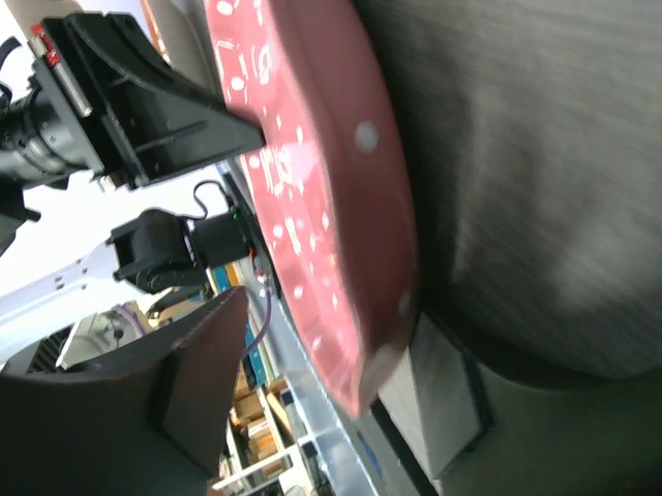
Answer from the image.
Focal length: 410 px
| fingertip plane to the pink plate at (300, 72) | 12mm |
